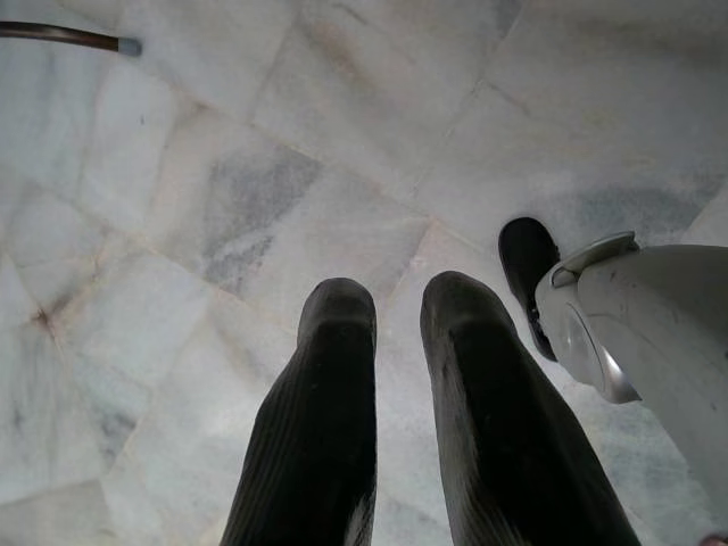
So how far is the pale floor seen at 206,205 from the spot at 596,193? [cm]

It's about 57.2 centimeters.

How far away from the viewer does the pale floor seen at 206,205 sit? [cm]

It's roughly 74.8 centimeters from the lens.

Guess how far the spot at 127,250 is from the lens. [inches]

About 31.6 inches.

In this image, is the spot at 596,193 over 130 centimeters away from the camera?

no

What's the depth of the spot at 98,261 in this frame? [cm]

The depth is 82.5 centimeters.

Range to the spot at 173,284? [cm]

The camera is 78.5 centimeters from the spot at 173,284.

